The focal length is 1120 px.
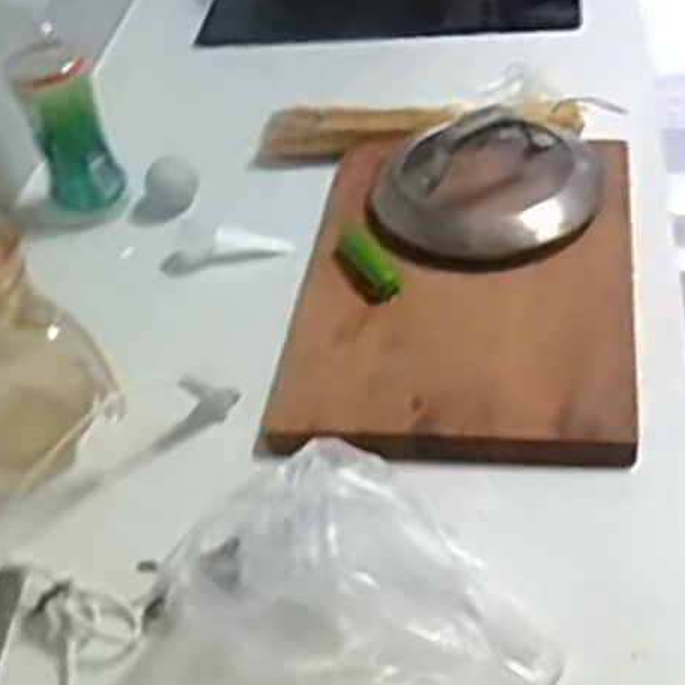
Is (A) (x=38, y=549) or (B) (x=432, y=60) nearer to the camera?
(A) (x=38, y=549)

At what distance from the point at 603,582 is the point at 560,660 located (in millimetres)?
69

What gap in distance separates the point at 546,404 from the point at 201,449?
25.4cm

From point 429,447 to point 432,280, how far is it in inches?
6.32

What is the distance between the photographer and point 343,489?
2.143ft

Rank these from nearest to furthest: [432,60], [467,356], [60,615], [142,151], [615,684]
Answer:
[615,684] → [60,615] → [467,356] → [432,60] → [142,151]

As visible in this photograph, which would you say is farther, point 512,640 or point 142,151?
point 142,151

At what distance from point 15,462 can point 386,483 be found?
31.8cm

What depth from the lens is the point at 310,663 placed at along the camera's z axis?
2.085ft

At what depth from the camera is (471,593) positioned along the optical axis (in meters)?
0.66

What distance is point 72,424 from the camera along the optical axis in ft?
2.79

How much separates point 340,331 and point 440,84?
49.7cm

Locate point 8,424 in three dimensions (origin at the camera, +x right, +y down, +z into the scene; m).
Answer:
(-0.242, 0.059, 0.832)

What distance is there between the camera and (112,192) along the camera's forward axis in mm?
1032

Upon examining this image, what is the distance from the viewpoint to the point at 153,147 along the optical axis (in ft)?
4.49

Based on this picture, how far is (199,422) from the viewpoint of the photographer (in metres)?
0.84

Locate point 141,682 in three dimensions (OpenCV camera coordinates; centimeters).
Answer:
(-11.8, 20.0, 67.6)

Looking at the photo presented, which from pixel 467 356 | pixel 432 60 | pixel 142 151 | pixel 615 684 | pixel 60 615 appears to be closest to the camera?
pixel 615 684

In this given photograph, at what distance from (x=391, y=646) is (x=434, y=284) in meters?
0.32

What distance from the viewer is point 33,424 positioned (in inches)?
33.09

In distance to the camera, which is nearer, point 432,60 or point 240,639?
point 240,639

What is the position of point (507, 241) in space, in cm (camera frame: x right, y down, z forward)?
(13.6, -8.3, 91.6)

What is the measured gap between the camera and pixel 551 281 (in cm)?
85.3
